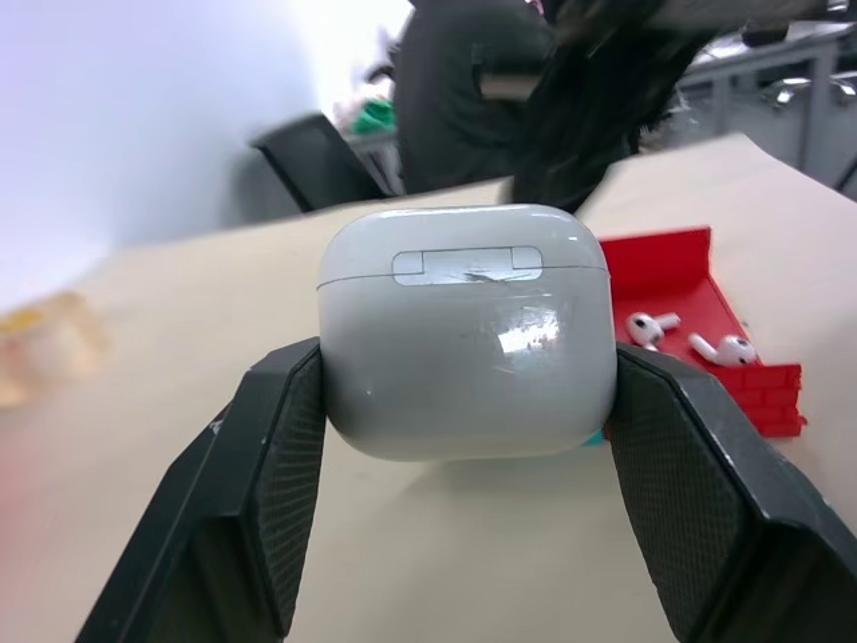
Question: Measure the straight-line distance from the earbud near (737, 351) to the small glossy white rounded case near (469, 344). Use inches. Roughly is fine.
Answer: 8 inches.

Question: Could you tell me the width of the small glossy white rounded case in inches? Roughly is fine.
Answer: 2 inches.

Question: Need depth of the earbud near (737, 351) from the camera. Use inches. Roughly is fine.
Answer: 10 inches.

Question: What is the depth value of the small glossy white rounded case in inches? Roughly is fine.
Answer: 3 inches.

